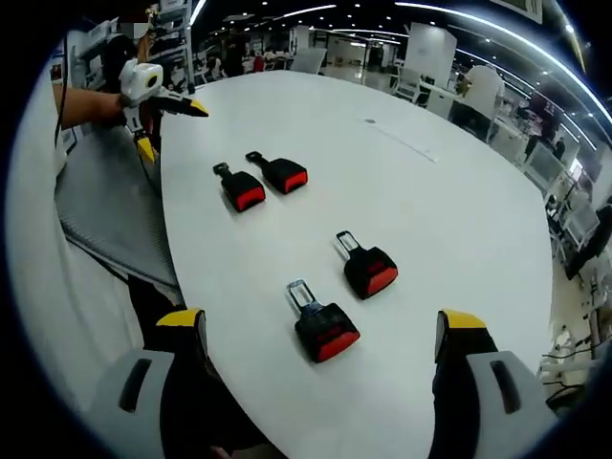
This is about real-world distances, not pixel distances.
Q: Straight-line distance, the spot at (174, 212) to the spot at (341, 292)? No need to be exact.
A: 12 in
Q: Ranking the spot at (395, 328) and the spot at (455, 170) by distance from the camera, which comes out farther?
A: the spot at (455, 170)
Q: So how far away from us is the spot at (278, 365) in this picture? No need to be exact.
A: 6 in
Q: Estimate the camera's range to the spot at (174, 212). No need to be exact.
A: 12 in
